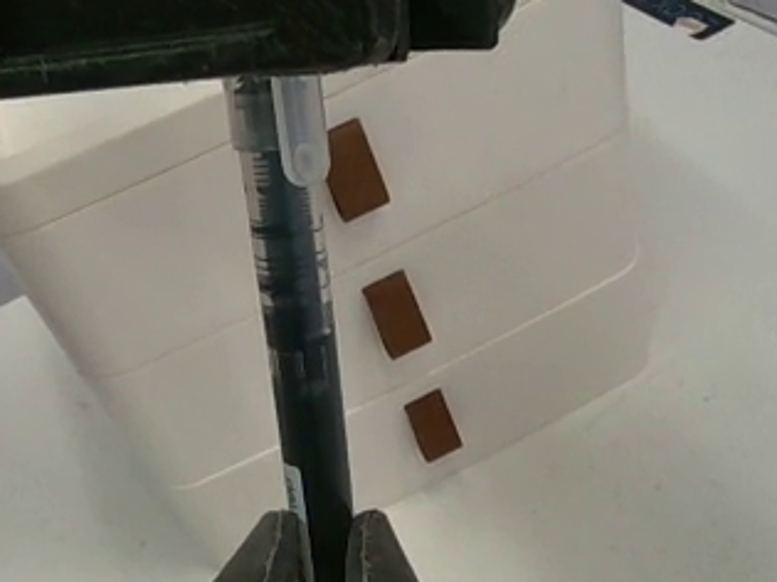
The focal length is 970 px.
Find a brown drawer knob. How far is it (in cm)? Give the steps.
Position in the image: (358, 188)
Edges: (336, 129), (367, 212)
Size in pixels = sqrt((367 - 336)**2 + (212 - 129)**2) = 89 px
Physical size ~ 3.5 cm
Distance = focal length * physical size / size in pixels = 970 * 3.5 / 89 = 38.1 cm
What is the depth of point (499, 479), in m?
0.51
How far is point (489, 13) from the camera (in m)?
0.11
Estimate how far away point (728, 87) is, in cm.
68.3
